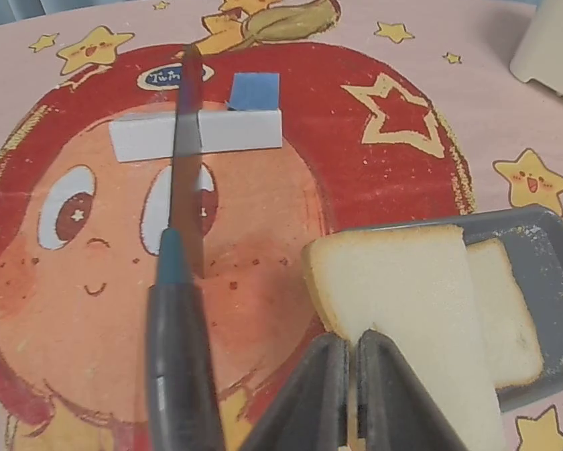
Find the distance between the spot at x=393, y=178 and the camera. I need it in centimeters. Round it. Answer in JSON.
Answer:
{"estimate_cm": 22}
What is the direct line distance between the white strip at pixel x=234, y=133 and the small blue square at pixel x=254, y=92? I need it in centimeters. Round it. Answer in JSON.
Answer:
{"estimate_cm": 6}
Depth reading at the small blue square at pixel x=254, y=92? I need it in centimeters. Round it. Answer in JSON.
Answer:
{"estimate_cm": 27}
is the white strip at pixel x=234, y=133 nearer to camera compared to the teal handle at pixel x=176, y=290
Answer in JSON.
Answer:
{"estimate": false}
